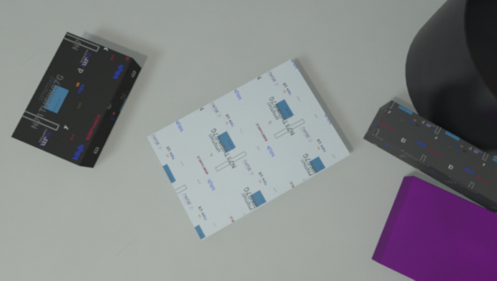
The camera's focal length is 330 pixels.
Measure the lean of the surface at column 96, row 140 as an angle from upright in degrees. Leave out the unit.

0

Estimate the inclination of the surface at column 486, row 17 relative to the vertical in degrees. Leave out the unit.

90

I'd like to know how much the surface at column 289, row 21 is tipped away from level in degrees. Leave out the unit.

0

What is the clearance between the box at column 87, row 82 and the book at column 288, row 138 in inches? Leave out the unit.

1.8

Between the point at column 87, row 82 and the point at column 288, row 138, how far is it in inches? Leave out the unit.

8.4

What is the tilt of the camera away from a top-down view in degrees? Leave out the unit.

9

